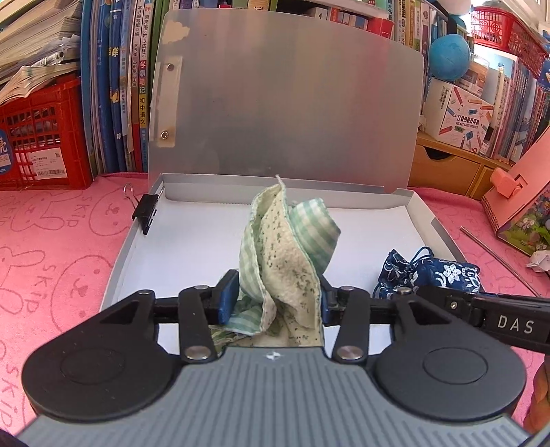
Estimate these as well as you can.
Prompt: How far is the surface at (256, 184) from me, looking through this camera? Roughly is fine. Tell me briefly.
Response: 0.26 m.

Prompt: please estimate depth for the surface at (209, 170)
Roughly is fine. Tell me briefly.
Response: Close to 0.26 m.

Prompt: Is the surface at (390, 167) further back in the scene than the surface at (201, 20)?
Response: yes

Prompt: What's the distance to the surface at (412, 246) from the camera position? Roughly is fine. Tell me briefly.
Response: It's roughly 0.25 m from the lens.

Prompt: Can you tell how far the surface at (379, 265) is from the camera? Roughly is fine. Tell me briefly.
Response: That's 0.22 m.

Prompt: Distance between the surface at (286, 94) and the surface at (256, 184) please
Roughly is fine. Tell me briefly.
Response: That's roughly 0.10 m.

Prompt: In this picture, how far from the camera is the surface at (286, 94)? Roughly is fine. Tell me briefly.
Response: Roughly 0.25 m from the viewpoint.

